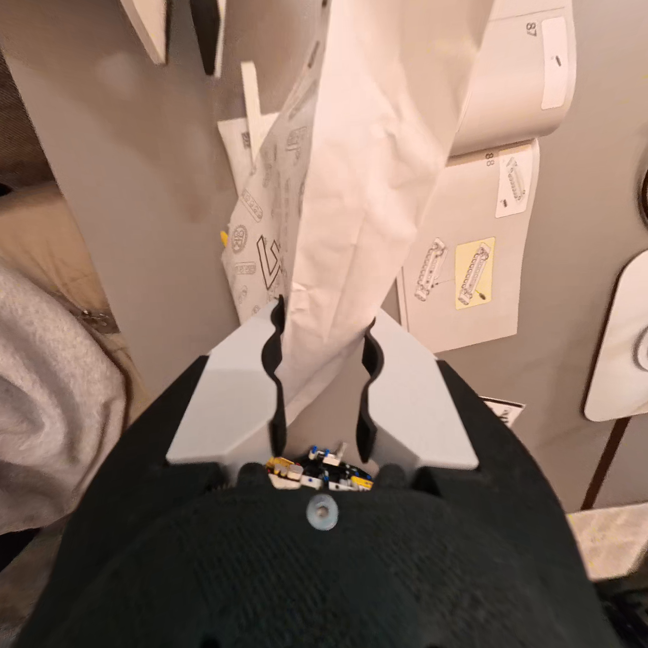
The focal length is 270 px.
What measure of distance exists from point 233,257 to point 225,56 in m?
0.146

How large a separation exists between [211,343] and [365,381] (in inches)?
6.77

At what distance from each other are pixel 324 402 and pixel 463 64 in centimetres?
29.6

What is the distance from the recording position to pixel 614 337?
312 millimetres

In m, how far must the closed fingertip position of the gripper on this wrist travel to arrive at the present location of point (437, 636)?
0.130

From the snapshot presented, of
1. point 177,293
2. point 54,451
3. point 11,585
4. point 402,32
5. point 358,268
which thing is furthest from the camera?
point 11,585

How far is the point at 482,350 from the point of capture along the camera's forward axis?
30.8 cm

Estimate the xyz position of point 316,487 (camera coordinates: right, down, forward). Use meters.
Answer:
(-0.009, 0.179, 0.298)

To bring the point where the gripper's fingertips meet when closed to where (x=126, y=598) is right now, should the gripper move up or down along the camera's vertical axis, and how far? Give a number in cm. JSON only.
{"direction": "down", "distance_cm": 5.5}

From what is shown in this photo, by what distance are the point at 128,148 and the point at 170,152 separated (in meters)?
0.031

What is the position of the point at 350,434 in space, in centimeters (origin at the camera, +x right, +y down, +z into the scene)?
(3.3, 13.8, 33.8)

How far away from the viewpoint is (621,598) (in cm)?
193.7

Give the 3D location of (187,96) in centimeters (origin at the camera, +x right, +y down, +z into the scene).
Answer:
(-10.1, -16.8, 20.1)

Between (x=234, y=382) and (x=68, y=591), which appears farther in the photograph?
(x=234, y=382)

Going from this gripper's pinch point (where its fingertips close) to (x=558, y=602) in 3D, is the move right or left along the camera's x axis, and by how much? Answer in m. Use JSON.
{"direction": "right", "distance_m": 0.036}

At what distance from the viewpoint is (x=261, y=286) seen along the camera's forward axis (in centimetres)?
16.7

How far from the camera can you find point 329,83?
0.065 m

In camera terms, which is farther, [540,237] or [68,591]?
[540,237]

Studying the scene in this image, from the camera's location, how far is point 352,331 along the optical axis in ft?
0.362

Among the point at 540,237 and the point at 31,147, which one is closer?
the point at 540,237

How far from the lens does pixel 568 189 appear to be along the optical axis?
0.250m

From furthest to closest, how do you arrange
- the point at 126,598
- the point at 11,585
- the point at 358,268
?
the point at 11,585, the point at 358,268, the point at 126,598

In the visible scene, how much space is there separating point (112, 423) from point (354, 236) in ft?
1.362

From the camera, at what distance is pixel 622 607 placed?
5.789 ft

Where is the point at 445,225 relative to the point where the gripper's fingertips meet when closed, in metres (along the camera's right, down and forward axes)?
(0.110, -0.075, 0.094)

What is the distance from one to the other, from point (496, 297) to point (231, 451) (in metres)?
0.304

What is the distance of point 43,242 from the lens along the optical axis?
303mm
